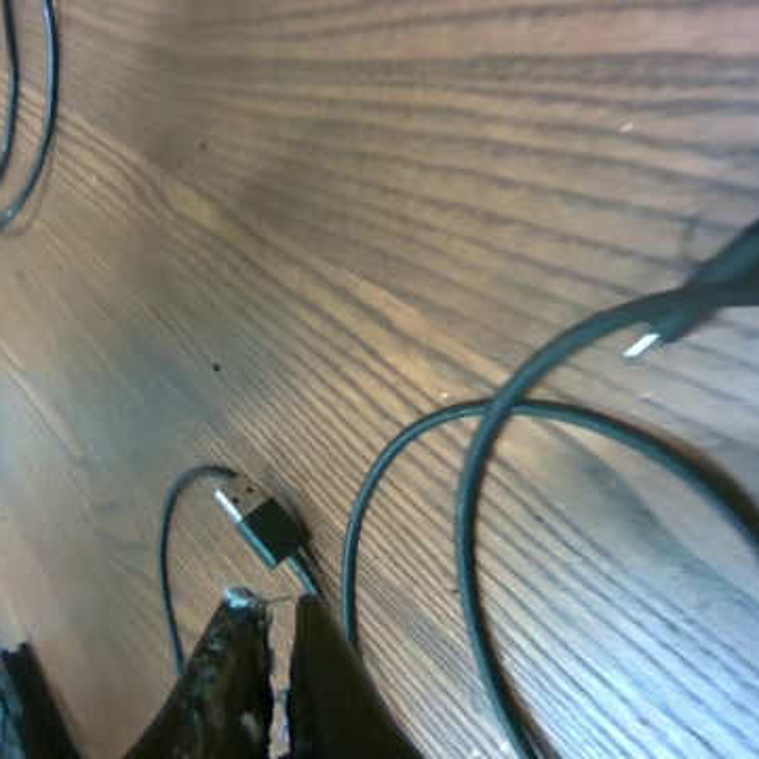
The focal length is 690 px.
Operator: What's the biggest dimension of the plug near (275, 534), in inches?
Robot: 1.2 inches.
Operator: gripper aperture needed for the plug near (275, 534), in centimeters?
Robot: 1.6 centimeters.
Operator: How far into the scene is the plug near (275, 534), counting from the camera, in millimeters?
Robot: 213 millimeters.
